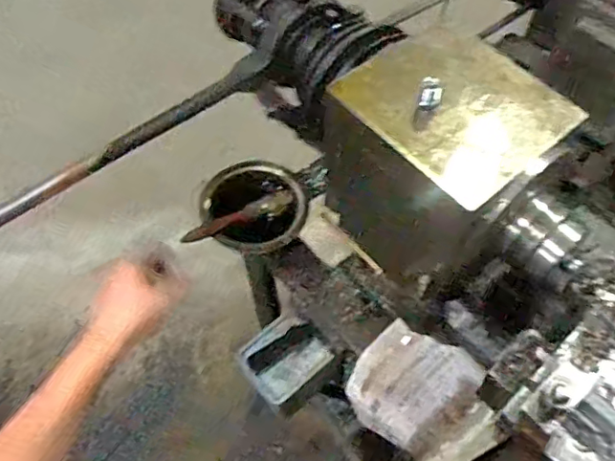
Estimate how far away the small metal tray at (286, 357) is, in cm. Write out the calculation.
Edge pixels: (256, 391), (320, 334)
True span ~ 10.8 cm
Span in pixels = sqrt((320 - 256)**2 + (391 - 334)**2) = 86 px
Focal length ~ 570 px
Depth = focal length * true span / span in pixels = 570 * 10.8 / 86 = 71.6 cm
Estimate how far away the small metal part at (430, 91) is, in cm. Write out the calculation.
Edge pixels: (430, 76), (430, 111)
True span ~ 2.9 cm
Span in pixels = 111 - 76 = 35 px
Depth = focal length * true span / span in pixels = 570 * 2.9 / 35 = 47.2 cm
